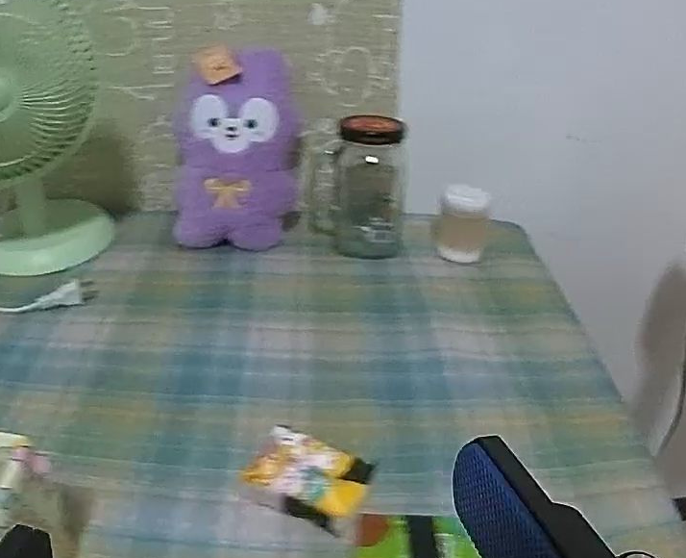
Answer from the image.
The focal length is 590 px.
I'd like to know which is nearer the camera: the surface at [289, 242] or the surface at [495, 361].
surface at [495, 361]
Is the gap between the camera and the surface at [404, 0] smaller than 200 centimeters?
Yes
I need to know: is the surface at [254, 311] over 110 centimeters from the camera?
No
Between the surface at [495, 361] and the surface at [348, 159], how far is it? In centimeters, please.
25
